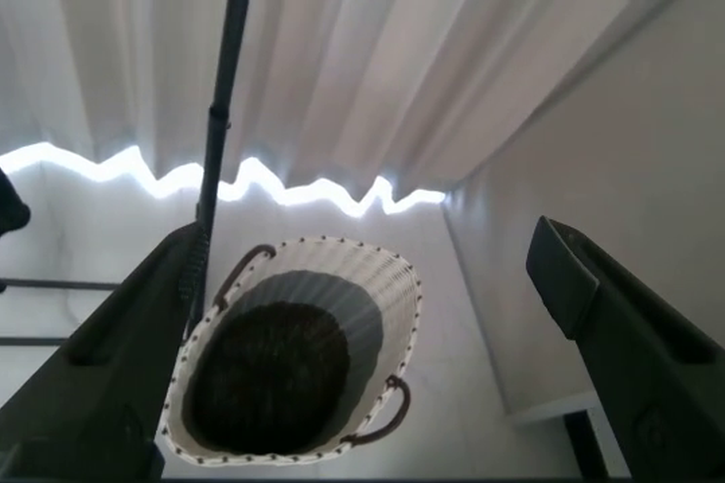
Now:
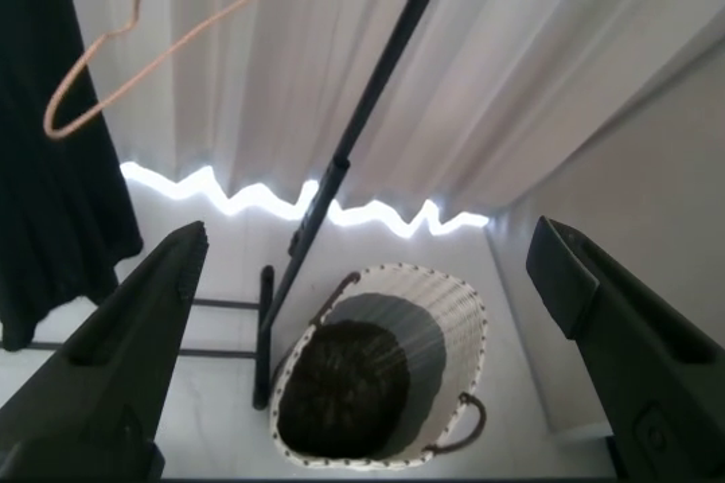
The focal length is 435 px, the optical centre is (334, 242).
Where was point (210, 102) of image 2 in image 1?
[124, 71]
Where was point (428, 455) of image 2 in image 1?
[345, 446]
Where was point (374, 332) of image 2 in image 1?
[314, 314]
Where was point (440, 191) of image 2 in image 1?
[391, 167]
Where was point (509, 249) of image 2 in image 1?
[465, 225]
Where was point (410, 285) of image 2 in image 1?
[341, 261]
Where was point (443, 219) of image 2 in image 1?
[396, 197]
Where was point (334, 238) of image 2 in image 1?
[277, 219]
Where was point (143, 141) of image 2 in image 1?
[52, 119]
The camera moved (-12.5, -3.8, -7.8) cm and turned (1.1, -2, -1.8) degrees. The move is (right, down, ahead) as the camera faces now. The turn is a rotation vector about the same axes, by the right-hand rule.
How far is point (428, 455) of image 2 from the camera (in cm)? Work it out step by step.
Match in image 1: (345, 446)
Lens distortion: small
With the camera's turn undone = (345, 446) rotated by (-1.1, 2, 1.8) degrees = (354, 457)
Shift in x = 354 - 428 = -74 px
Pixels from centre = 354 - 334 = 20 px
Depth = (focal length * move right - pixels from centre * move ahead) / shift = (435 * (-12.5) - 20 * (-7.8)) / (-74) = (-5437.5 - (-156)) / (-74) = -5281.5 / (-74) = 71.4 cm
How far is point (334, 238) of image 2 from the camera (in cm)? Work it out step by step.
Match in image 1: (277, 219)
Lens distortion: small
With the camera's turn undone = (277, 219) rotated by (-1.1, 2, 1.8) degrees = (293, 226)
Shift in x = 293 - 334 = -41 px
Pixels from centre = 293 - 334 = -41 px
Depth = (focal length * move right - pixels from centre * move ahead) / shift = (435 * (-12.5) - (-41) * (-7.8)) / (-41) = (-5437.5 - 319.8) / (-41) = -5757.3 / (-41) = 140.4 cm
